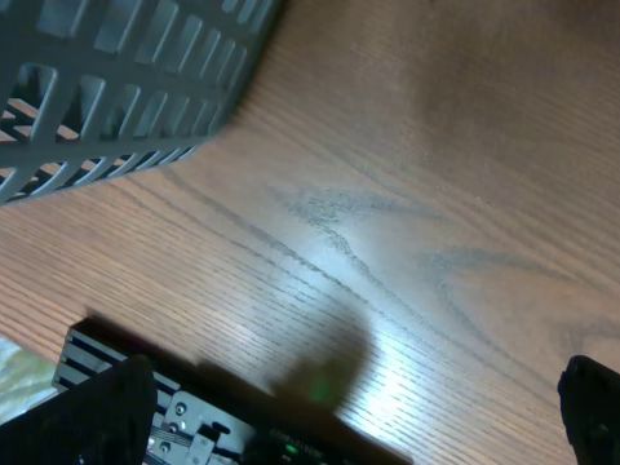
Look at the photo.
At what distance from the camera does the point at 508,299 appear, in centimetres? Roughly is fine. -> Roughly 29 cm
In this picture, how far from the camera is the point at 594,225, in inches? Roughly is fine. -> Roughly 11 in
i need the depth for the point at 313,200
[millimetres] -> Roughly 314 mm
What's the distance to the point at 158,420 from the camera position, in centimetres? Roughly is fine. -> Roughly 34 cm
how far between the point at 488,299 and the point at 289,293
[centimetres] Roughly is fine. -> Roughly 15 cm
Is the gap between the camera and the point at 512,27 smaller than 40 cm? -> Yep
